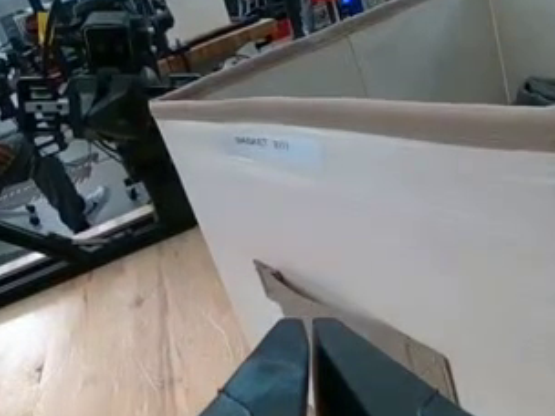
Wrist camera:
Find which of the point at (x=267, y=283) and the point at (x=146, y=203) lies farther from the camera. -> The point at (x=146, y=203).
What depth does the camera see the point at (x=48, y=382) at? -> 52.1 centimeters.
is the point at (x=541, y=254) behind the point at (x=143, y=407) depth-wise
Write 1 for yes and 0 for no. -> 0
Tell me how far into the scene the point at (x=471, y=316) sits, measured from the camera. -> 19.5 centimeters.
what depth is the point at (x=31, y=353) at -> 58.9 centimeters.
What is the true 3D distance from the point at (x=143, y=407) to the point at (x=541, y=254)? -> 35.4 centimeters.
